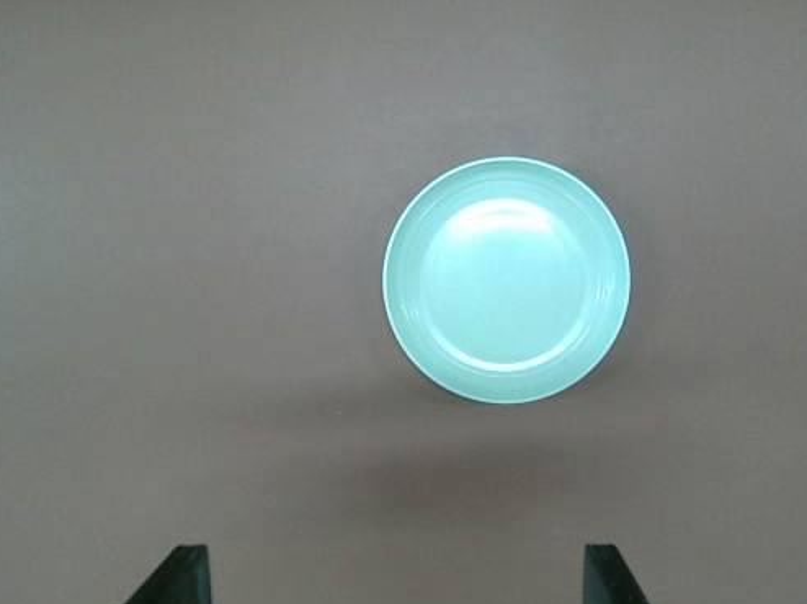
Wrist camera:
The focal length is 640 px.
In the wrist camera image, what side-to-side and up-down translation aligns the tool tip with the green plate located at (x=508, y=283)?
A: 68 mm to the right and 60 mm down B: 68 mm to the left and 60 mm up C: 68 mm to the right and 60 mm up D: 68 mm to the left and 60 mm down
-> C
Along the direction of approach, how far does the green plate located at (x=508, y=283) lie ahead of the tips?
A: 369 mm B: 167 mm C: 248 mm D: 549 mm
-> A
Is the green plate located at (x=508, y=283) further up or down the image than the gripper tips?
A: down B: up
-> B
